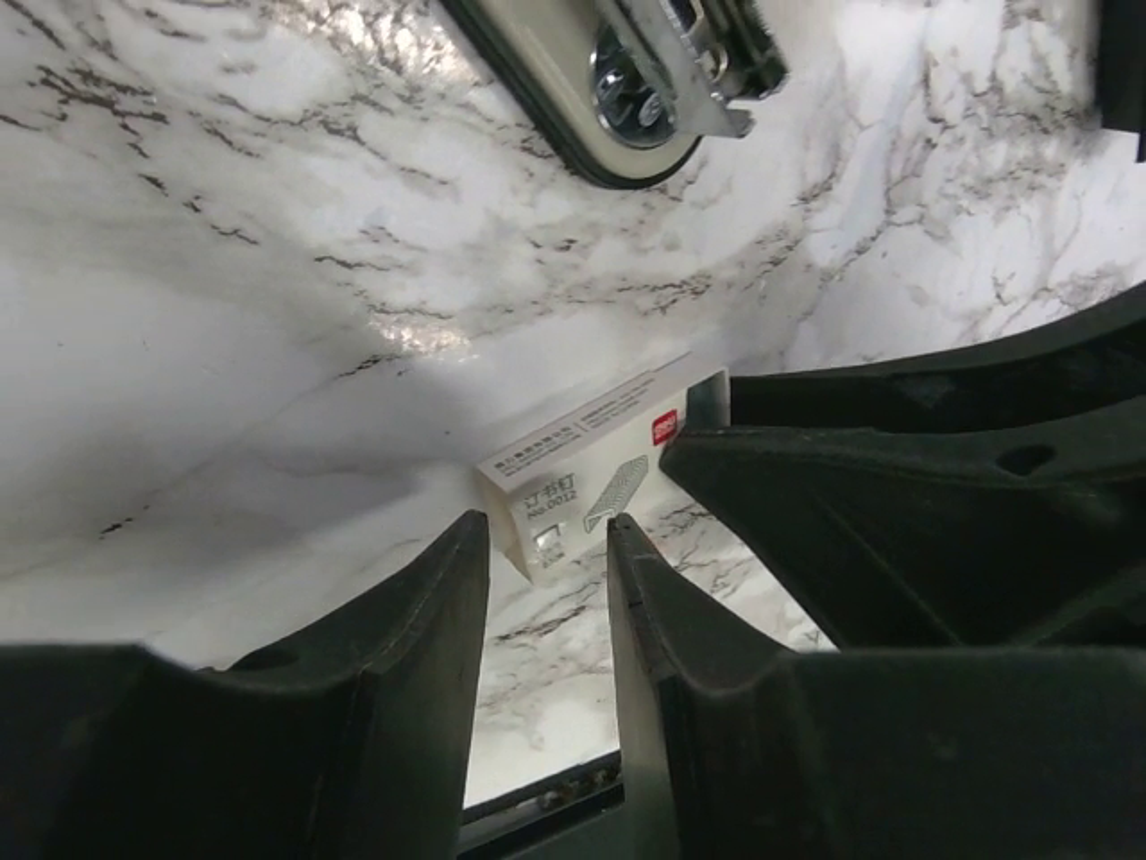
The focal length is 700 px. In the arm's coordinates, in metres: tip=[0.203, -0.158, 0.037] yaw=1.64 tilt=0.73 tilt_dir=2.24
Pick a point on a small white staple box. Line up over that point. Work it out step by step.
Small white staple box: pixel (582, 475)
Going straight down, the gripper lands at: (519, 503)
Offset right in the image ≈ 0.017 m
Offset up in the image ≈ 0.001 m
Image right, in the arm's axes = (cos(yaw), sin(yaw)) = (cos(1.64), sin(1.64)) = (-0.069, 0.998)
Image up, in the arm's axes = (-sin(yaw), cos(yaw)) = (-0.998, -0.069)
Move = offset right × image right + offset up × image up = 0.017 × (-0.069, 0.998) + 0.001 × (-0.998, -0.069) = (-0.002, 0.017) m
Target = tip + move = (0.203, -0.158) + (-0.002, 0.017) = (0.201, -0.141) m
Length of the move = √((-0.002)² + 0.017²) = 0.017 m
Lined up before the move (within 0.02 m)? 0.017 < 0.02, so yes
